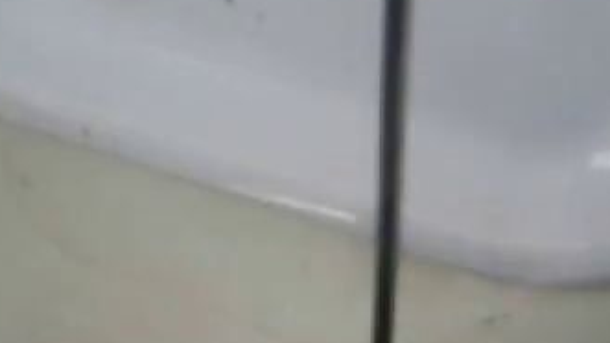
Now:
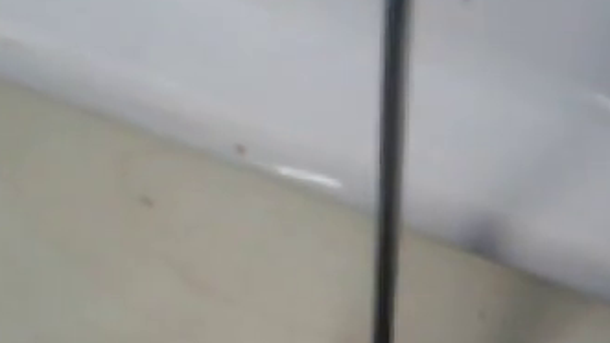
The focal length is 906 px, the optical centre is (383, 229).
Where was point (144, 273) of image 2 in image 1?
[19, 263]
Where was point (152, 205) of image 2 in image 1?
[20, 205]
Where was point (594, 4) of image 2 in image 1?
[342, 33]
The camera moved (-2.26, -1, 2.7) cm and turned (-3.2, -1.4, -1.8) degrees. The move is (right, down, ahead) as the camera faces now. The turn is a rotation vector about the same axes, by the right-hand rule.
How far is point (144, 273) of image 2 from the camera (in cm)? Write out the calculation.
In image 1: (19, 263)
Lens distortion: small
With the camera's turn undone = (19, 263) rotated by (3.2, 1.4, 1.8) degrees = (44, 201)
Shift in x = 44 - 144 = -100 px
Pixels from centre = 44 - 383 = -339 px
Depth = (focal length * move right - pixels from centre * move ahead) / shift = (906 * (-2.26) - (-339) * 2.7) / (-100) = (-2047.56 - (-915.3)) / (-100) = -1132.26 / (-100) = 11.3 cm
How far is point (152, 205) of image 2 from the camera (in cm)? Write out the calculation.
In image 1: (20, 205)
Lens distortion: small
With the camera's turn undone = (20, 205) rotated by (3.2, 1.4, 1.8) degrees = (46, 144)
Shift in x = 46 - 152 = -106 px
Pixels from centre = 46 - 383 = -337 px
Depth = (focal length * move right - pixels from centre * move ahead) / shift = (906 * (-2.26) - (-337) * 2.7) / (-106) = (-2047.56 - (-909.9)) / (-106) = -1137.66 / (-106) = 10.7 cm
